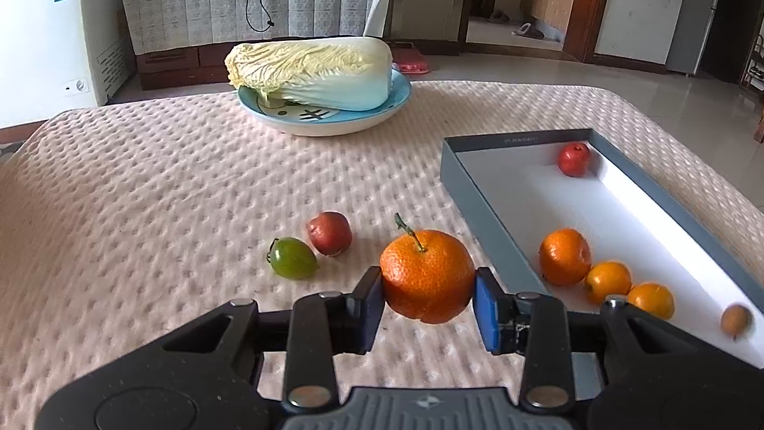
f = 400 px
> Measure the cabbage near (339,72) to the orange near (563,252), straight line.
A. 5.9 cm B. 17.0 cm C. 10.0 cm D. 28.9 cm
D. 28.9 cm
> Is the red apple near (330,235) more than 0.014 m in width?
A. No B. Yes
B. Yes
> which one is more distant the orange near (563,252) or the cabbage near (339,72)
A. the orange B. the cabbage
B. the cabbage
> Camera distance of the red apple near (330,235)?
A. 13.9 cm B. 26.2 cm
B. 26.2 cm
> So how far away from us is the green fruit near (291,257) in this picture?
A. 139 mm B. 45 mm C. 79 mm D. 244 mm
D. 244 mm
